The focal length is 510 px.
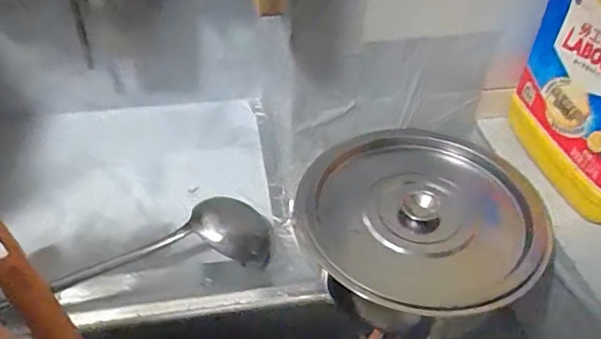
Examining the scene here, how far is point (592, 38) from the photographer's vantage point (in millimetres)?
365

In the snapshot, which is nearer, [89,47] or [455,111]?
[455,111]

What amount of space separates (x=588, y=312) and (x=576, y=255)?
0.04m

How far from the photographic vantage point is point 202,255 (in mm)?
536

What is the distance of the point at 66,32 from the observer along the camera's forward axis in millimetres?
611

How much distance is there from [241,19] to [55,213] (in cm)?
31.1

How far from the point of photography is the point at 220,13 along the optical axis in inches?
25.01

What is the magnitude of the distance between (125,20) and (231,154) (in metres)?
0.20

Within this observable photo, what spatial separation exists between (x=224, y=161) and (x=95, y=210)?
0.525ft

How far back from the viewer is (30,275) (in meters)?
0.45

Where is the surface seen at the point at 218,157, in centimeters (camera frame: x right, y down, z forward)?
(-10.4, -1.5, 65.1)

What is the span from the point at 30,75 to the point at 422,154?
0.50 meters

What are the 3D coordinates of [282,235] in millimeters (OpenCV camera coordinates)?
(-19, 70, 548)

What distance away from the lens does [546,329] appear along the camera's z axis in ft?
1.29

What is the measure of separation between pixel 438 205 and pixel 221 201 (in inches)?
8.96

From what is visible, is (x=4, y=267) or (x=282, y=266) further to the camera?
(x=282, y=266)

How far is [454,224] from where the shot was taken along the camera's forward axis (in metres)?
0.41

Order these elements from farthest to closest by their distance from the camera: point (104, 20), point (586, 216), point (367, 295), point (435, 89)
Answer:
point (104, 20)
point (435, 89)
point (586, 216)
point (367, 295)

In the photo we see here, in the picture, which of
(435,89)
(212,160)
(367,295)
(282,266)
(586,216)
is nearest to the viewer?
(367,295)

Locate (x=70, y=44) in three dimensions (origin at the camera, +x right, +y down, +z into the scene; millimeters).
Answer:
(-279, -151, 623)

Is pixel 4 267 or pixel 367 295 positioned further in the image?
pixel 4 267

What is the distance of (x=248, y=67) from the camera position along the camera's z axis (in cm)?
68.9

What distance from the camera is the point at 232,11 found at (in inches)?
24.49
